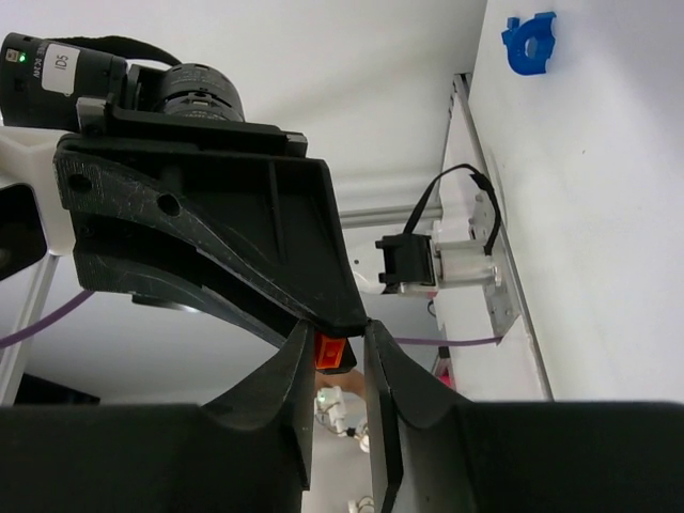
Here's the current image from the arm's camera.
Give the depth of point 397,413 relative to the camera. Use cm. Estimated at 6.4 cm.
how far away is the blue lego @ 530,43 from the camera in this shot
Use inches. Depth: 15.0 in.
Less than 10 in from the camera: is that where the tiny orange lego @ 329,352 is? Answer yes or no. yes
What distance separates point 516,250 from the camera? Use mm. 521 mm or so.
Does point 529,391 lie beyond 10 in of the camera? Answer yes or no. yes
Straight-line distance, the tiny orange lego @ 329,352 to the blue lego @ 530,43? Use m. That's roughly 0.374 m.
